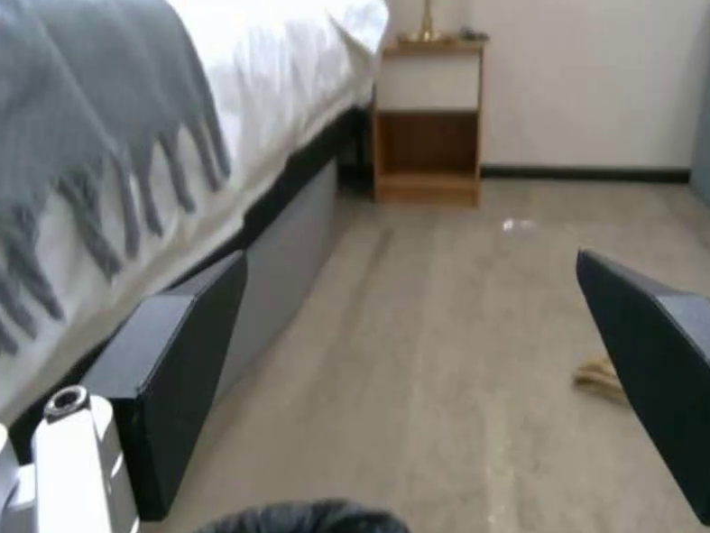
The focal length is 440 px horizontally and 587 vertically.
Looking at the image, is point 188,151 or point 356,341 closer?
point 188,151

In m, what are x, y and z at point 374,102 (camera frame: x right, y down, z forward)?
(0.074, -0.457, 1.635)

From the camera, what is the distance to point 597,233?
1.40m

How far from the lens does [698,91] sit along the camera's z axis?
1.61m

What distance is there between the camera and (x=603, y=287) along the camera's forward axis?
117mm

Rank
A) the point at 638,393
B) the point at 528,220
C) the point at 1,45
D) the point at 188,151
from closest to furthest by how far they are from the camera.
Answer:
the point at 638,393 → the point at 1,45 → the point at 188,151 → the point at 528,220

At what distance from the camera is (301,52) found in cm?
103.5

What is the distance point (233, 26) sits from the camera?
77.1 cm

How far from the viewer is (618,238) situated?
1359 mm

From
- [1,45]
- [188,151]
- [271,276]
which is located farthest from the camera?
[271,276]

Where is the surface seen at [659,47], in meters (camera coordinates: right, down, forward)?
(1.151, -0.623, 1.611)

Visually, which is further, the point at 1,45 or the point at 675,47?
the point at 675,47

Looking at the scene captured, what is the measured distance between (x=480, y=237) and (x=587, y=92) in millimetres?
752

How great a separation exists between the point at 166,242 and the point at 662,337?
58.4 centimetres

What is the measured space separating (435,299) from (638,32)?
1.23 m

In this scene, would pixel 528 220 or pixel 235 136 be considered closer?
pixel 235 136

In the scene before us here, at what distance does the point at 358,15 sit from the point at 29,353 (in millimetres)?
1157

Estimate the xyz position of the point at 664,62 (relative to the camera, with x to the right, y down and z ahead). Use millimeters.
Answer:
(1179, -583, 1619)

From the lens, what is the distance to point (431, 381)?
880 mm

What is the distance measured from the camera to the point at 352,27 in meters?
1.33

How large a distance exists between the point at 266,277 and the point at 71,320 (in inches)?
21.36

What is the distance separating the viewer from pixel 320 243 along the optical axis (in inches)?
51.45

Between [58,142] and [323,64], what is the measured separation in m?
0.82
